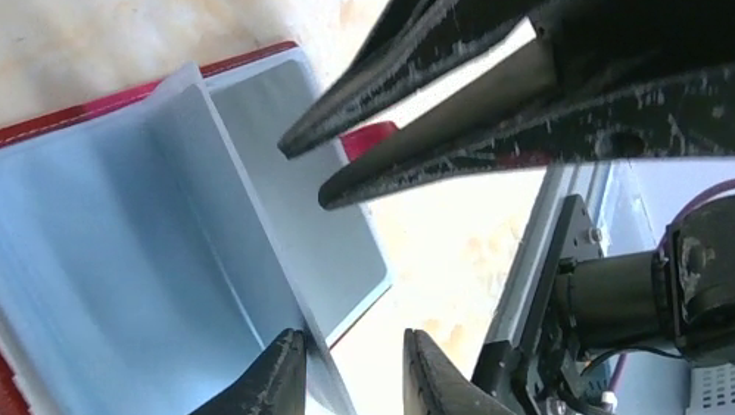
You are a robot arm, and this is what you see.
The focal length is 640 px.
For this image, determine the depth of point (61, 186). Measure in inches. Around 5.7 inches
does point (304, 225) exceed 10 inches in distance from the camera Nope
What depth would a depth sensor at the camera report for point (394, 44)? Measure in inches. Around 6.4 inches
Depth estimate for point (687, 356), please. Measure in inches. Around 14.1 inches
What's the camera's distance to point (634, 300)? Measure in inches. Around 14.9 inches
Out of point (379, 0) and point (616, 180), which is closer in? Point (379, 0)
